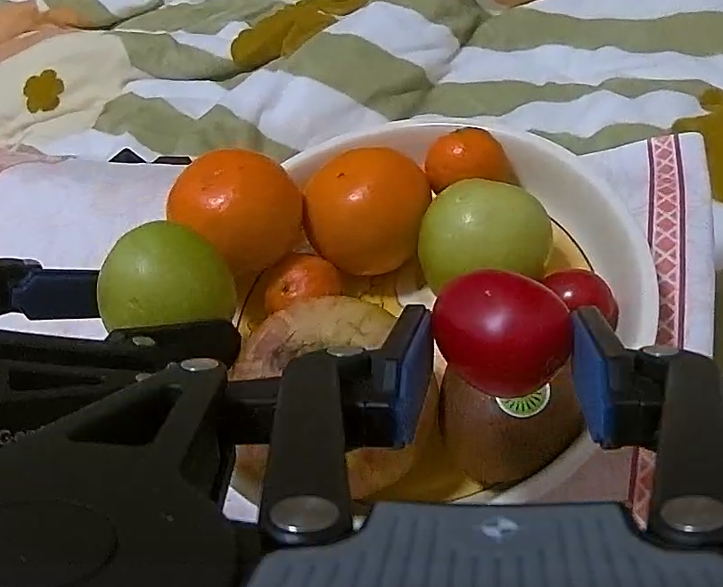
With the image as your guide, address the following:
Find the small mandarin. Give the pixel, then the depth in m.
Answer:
(471, 160), 0.286 m

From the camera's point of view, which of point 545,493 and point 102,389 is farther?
point 545,493

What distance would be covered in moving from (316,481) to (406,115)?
2.070 feet

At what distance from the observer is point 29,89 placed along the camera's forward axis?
0.837m

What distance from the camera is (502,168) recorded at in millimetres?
289

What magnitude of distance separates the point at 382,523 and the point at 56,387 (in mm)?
124

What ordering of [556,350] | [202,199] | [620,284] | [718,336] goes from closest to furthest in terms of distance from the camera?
[556,350] < [620,284] < [202,199] < [718,336]

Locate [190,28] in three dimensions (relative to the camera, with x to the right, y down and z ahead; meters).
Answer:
(-0.245, -0.346, 0.841)

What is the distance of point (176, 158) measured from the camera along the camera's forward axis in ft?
2.028

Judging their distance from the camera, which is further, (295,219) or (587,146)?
(587,146)

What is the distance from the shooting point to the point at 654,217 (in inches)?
11.50

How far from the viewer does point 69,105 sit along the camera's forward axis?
0.830 meters

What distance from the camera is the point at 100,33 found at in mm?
837

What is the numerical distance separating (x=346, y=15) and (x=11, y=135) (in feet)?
1.667

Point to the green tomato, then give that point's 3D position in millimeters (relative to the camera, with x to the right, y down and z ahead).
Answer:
[484,236], at (47, -22, 254)

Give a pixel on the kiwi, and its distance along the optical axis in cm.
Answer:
(515, 428), 21.6 cm

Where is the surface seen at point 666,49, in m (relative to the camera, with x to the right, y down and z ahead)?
(0.317, -0.253, 0.614)

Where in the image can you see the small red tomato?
(587,294)

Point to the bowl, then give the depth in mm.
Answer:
(622, 223), 256 mm

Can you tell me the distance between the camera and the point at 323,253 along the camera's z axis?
0.958 feet

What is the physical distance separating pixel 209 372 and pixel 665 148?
30.6 cm

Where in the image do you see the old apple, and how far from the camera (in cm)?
[310,330], 22.3 cm

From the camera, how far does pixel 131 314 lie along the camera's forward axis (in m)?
0.228
